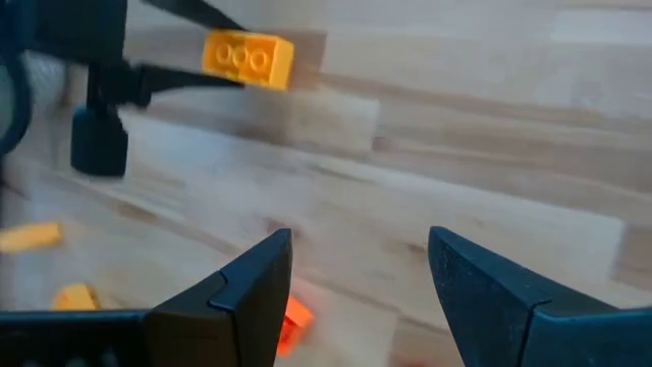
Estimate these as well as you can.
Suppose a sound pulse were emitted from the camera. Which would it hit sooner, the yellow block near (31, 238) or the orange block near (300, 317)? The orange block.
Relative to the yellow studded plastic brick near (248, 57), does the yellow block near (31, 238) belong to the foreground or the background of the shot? The background.
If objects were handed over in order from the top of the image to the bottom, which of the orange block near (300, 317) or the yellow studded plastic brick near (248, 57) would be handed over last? The orange block.
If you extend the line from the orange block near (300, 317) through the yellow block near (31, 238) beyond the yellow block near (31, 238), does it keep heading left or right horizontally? Left.
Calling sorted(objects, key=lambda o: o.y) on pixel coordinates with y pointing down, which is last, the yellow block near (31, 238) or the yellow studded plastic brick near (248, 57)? The yellow block.
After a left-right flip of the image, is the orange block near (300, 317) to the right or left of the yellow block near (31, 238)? Left.
